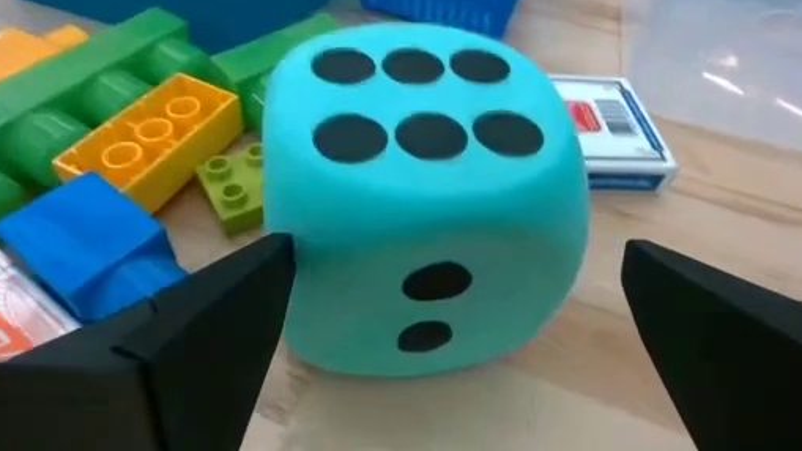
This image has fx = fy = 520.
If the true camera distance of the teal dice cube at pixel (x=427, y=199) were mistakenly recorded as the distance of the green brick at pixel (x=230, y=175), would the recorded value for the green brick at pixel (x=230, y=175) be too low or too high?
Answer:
too low
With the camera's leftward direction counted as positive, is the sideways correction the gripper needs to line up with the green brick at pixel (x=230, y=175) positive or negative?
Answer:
positive
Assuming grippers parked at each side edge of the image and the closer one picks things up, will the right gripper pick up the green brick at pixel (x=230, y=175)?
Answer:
no
